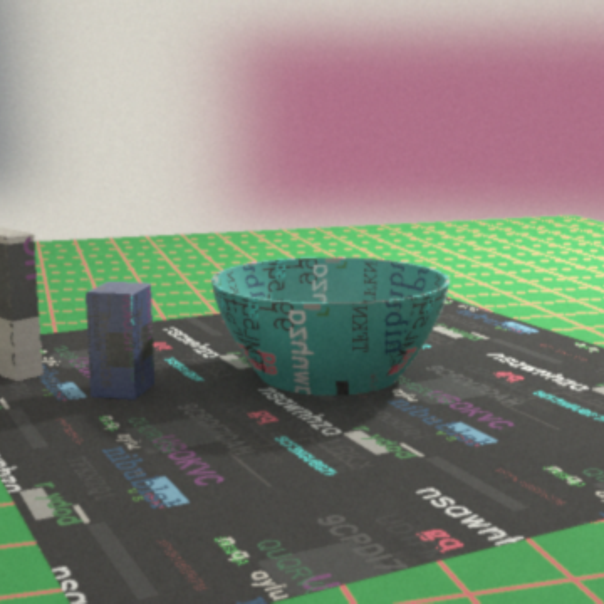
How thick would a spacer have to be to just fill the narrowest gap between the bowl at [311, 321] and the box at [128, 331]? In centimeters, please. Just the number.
3.5
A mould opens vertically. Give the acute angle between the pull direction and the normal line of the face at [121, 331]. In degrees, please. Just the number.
90
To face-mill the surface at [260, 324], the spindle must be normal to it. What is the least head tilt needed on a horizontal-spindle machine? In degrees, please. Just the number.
19
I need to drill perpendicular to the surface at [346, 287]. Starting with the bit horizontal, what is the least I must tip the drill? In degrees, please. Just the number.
21
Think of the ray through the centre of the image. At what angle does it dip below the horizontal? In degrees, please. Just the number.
13
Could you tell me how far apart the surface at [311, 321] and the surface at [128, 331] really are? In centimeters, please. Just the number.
10.0
